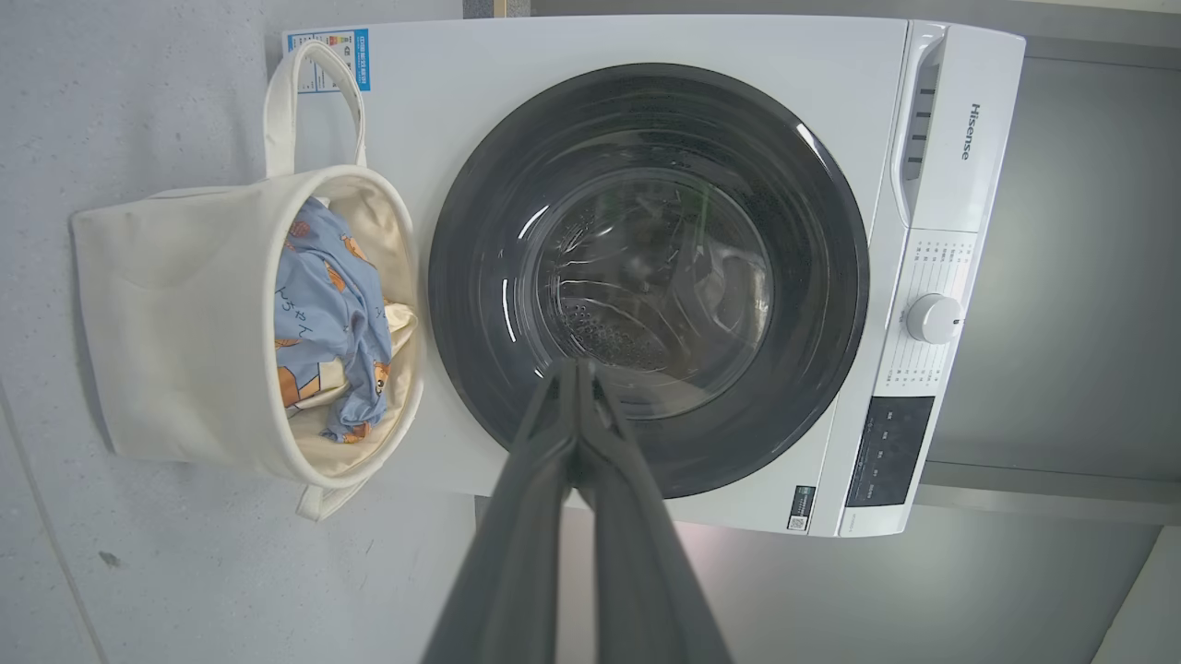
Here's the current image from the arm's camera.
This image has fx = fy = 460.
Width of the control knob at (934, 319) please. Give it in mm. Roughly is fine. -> about 59 mm
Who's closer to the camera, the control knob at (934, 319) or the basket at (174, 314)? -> the basket
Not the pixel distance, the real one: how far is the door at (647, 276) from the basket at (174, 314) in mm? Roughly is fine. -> about 450 mm
